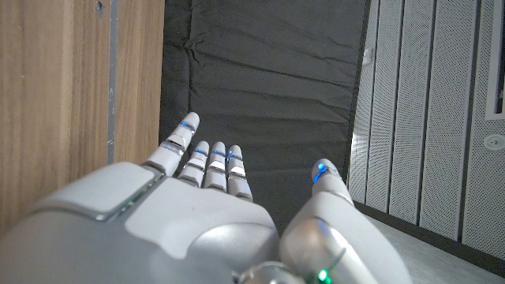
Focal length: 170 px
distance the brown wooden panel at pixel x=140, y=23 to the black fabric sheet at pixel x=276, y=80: 19.6 inches
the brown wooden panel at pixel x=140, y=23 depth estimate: 12.4 inches
